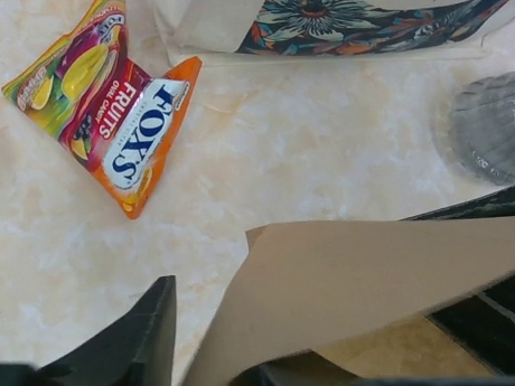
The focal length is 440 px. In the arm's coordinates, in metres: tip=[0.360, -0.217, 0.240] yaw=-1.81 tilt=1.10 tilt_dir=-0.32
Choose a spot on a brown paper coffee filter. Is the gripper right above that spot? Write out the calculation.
Brown paper coffee filter: pixel (317, 284)
Going straight down, the gripper lands at: (158, 317)
Offset right in the picture ~ 0.027 m
Offset up in the picture ~ -0.001 m
Picture right, in the arm's axes = (cos(yaw), sin(yaw)) = (cos(-1.81), sin(-1.81)) = (-0.237, -0.972)
Picture up, in the arm's axes = (-sin(yaw), cos(yaw)) = (0.972, -0.237)
Move = offset right * picture right + offset up * picture up = 0.027 * (-0.237, -0.972) + (-0.001) * (0.972, -0.237) = (-0.007, -0.026) m
Goal = tip + move = (0.360, -0.217) + (-0.007, -0.026) = (0.353, -0.243) m
Length of the move = sqrt((-0.007)**2 + (-0.026)**2) = 0.027 m
Lined up (within 0.02 m)? 0.027 >= 0.02, so no
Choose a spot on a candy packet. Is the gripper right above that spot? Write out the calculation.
Candy packet: pixel (115, 116)
Going straight down, the gripper lands at: (158, 317)
Offset right in the picture ~ -0.038 m
Offset up in the picture ~ 0.140 m
Picture right, in the arm's axes = (cos(yaw), sin(yaw)) = (cos(-1.81), sin(-1.81)) = (-0.237, -0.972)
Picture up, in the arm's axes = (-sin(yaw), cos(yaw)) = (0.972, -0.237)
Move = offset right * picture right + offset up * picture up = -0.038 * (-0.237, -0.972) + 0.140 * (0.972, -0.237) = (0.145, 0.004) m
Goal = tip + move = (0.360, -0.217) + (0.145, 0.004) = (0.505, -0.213) m
Length of the move = sqrt(0.145**2 + 0.004**2) = 0.145 m
Lined up (within 0.02 m)? 0.145 >= 0.02, so no
